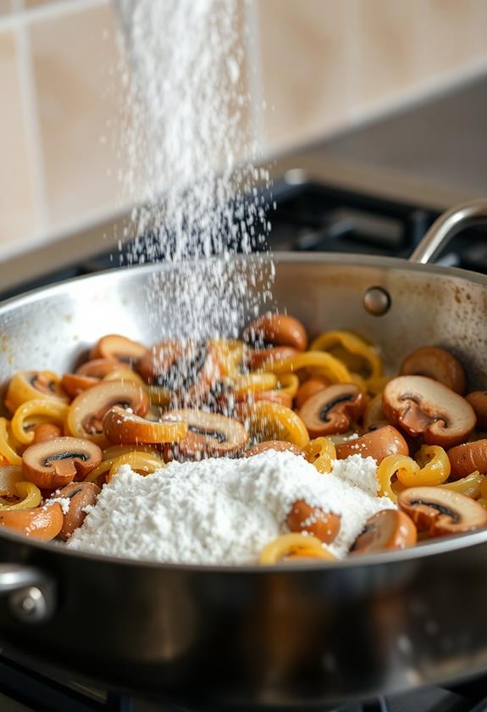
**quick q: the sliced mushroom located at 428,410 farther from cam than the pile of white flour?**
yes

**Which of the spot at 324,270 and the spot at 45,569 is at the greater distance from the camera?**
spot at 324,270

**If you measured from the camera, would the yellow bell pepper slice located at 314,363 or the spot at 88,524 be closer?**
spot at 88,524

